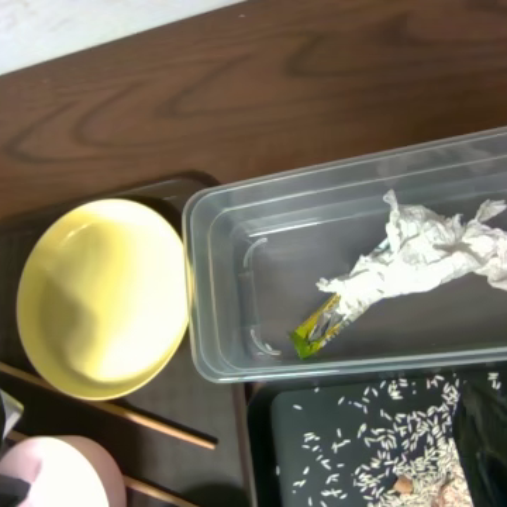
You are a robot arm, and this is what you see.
| the bowl at column 103, row 302 offset from fingertips along pointing direction | 12.1 inches |
| the bowl at column 103, row 302 L-R distance from jaws | 4.6 inches to the left |
